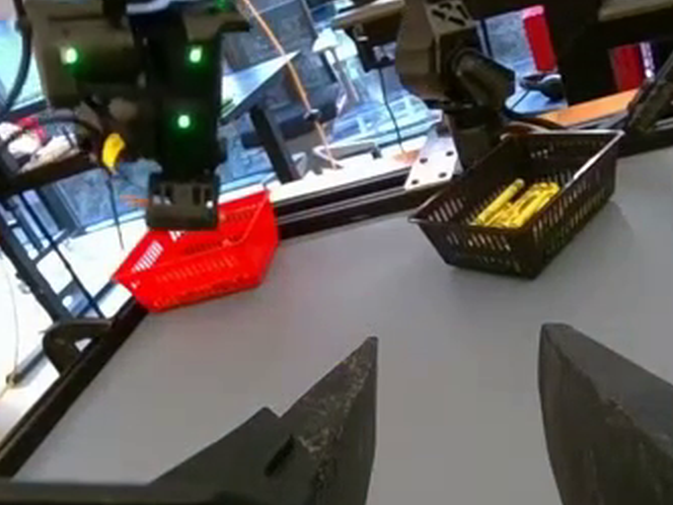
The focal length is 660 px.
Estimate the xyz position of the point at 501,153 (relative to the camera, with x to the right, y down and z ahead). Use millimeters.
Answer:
(152, -91, 592)

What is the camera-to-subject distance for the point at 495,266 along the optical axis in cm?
49.7

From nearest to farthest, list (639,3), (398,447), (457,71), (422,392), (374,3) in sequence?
(398,447), (422,392), (457,71), (639,3), (374,3)

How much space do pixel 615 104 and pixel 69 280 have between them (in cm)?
297.8

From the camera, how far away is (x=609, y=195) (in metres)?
0.527

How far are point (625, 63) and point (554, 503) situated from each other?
762mm

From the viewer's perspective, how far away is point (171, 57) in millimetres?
472

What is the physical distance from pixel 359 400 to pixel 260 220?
0.604m

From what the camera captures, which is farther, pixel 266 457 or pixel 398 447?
pixel 398 447

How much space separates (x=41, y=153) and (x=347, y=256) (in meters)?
2.084

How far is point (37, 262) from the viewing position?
3001mm

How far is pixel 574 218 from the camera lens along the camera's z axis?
49.8 centimetres

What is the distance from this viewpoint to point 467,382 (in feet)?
1.352

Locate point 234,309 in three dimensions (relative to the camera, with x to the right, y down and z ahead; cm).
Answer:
(-9.5, 5.3, 62.8)

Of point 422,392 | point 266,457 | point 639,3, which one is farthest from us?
point 639,3

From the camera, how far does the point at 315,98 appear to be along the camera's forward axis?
2.932 meters

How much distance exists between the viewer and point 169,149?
0.498 m

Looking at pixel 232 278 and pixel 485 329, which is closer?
pixel 485 329

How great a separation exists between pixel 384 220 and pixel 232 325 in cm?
18.8

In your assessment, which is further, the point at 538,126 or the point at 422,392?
the point at 538,126

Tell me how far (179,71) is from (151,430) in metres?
0.267

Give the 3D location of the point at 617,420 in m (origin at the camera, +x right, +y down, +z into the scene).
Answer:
(0.031, 0.019, 0.071)

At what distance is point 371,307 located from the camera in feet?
1.755
